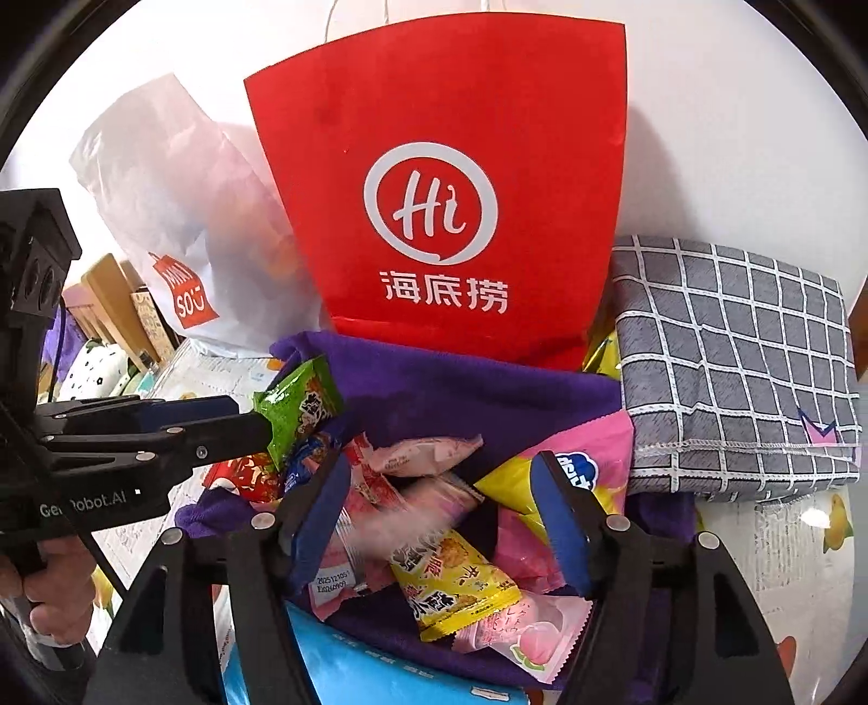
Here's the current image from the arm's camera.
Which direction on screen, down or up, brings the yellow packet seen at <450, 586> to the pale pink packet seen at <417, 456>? up
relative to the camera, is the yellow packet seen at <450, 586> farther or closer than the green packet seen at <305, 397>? closer
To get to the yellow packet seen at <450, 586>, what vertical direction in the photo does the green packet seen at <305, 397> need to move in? down
